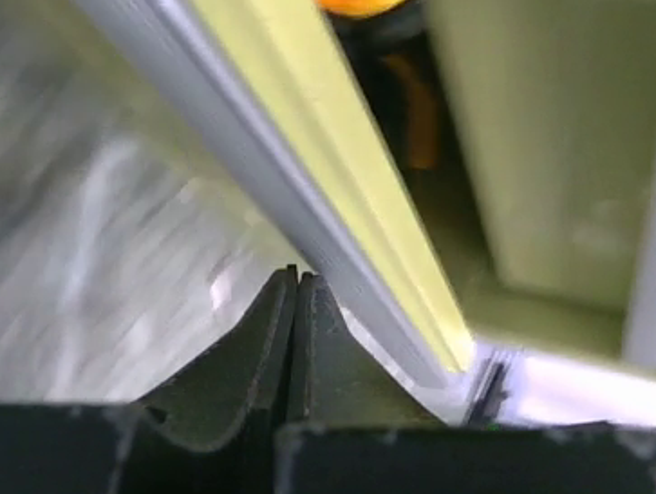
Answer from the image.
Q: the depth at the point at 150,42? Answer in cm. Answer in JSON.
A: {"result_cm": 8.3}
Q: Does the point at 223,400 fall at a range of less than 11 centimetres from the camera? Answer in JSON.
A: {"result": true}
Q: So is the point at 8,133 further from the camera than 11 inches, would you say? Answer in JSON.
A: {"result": false}
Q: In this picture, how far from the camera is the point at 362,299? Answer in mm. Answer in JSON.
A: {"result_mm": 154}
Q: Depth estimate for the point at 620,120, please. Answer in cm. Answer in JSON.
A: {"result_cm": 12.2}
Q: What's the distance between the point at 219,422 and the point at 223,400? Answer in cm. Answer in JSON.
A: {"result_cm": 0.9}
